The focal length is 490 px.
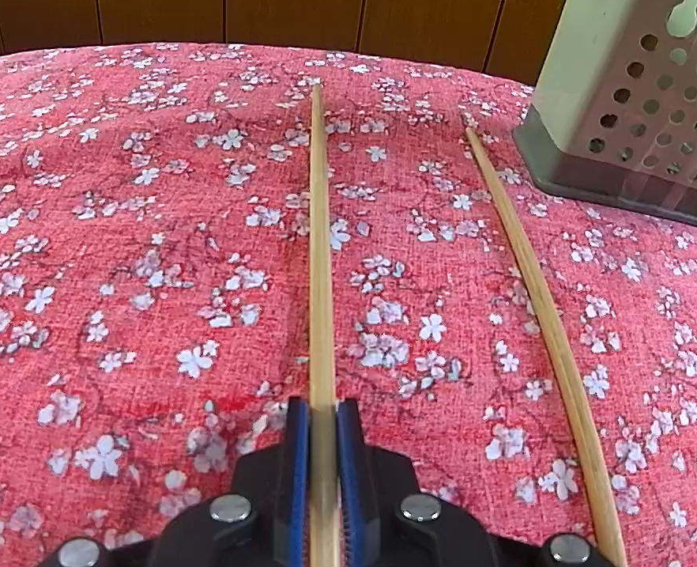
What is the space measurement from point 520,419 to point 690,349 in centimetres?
9.9

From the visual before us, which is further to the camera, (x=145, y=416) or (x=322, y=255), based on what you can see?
(x=322, y=255)

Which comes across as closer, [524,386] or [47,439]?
[47,439]

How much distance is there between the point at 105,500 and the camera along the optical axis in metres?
0.10

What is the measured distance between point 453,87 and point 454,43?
1.18 metres

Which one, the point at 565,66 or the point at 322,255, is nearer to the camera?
the point at 322,255

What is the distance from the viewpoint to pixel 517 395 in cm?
14.4

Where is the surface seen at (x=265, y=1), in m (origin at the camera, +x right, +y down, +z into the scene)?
(-0.216, -0.780, 1.169)

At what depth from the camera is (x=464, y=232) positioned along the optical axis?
190 millimetres

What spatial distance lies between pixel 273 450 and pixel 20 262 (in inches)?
4.90

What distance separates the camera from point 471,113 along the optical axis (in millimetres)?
257

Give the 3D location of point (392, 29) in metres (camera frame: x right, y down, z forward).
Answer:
(0.133, -0.720, 1.245)

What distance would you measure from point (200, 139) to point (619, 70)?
0.19 meters

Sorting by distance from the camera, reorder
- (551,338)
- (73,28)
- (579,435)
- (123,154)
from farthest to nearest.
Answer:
(73,28), (123,154), (551,338), (579,435)

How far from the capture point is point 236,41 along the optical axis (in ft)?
4.13

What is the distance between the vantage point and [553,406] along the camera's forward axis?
0.14m

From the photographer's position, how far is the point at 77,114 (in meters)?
0.21

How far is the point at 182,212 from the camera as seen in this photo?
0.573 ft

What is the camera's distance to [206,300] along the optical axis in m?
0.15

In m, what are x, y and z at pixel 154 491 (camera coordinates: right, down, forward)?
(-0.049, 0.053, 0.109)

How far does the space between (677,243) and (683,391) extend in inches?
4.03

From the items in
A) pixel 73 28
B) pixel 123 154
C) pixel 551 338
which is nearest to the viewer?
pixel 551 338

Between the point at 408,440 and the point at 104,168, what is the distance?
165 millimetres
